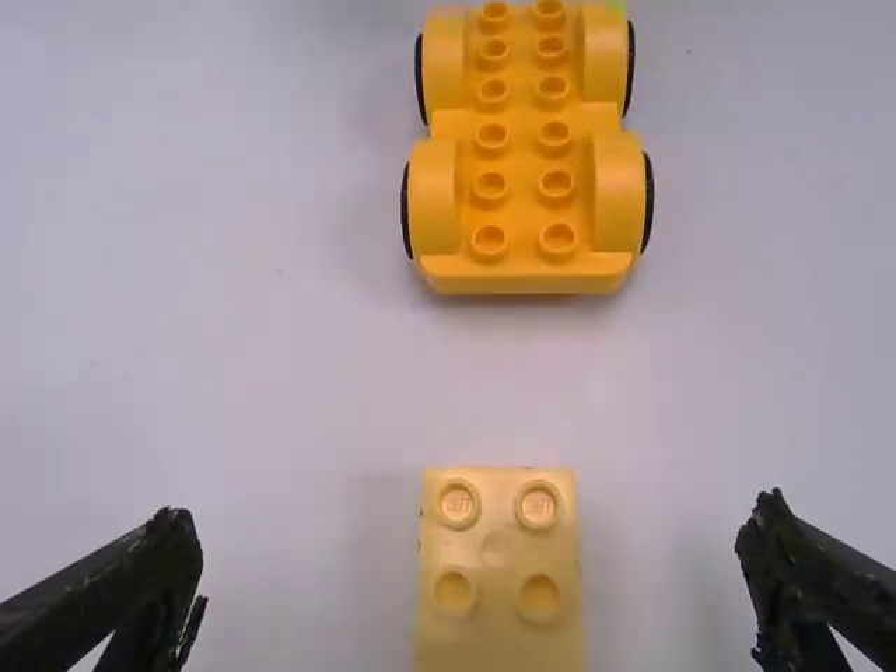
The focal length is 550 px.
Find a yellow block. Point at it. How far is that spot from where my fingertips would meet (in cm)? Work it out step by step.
Where the fingertips would meet: pixel (462, 539), depth ≈ 9.5 cm
Yellow block: pixel (499, 528), depth ≈ 10.7 cm
Ahead = object depth - fingertip depth = 10.7 - 9.5 = 1.2 cm
Right of the fingertips ≈ 0.7 cm
Down from the fingertips ≈ 0.2 cm
Straight-line distance = √(ahead² + right² + down²) = √(1.2² + 0.7² + 0.2²) = 1.4 cm
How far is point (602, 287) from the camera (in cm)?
13.4
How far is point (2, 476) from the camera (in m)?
0.14
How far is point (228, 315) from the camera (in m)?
0.16
